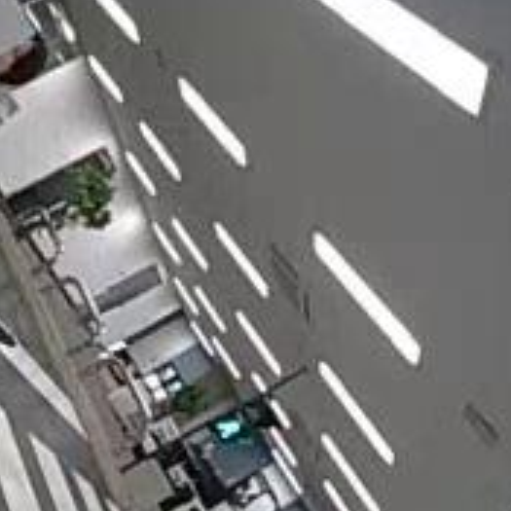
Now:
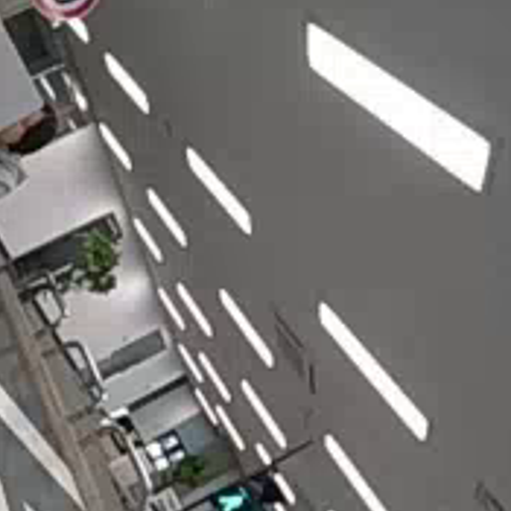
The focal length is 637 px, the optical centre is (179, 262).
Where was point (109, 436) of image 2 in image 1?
[108, 369]
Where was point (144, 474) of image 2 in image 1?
[143, 404]
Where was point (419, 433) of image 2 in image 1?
[411, 359]
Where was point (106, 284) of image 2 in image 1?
[101, 220]
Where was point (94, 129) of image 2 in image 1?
[83, 62]
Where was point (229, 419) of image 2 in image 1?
[224, 349]
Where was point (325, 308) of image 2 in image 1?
[320, 238]
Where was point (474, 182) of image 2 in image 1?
[471, 107]
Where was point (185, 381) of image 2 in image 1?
[181, 313]
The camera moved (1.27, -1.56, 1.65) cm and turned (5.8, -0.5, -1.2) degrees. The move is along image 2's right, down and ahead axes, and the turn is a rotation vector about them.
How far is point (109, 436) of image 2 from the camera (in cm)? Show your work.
Match in image 1: (108, 369)
Lens distortion: small
Corrected for the turn = (108, 369) rotated by (-5.8, 0.5, 1.2) degrees = (109, 435)
Parallax in y = 435 − 436 = -1 px, too small to triangulate
Estimated depth ≈ 751.0 cm
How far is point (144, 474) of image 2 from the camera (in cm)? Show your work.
Match in image 1: (143, 404)
Lens distortion: small
Corrected for the turn = (143, 404) rotated by (-5.8, 0.5, 1.2) degrees = (144, 473)
Parallax in y = 473 − 474 = -1 px, too small to triangulate
Estimated depth ≈ 745.6 cm
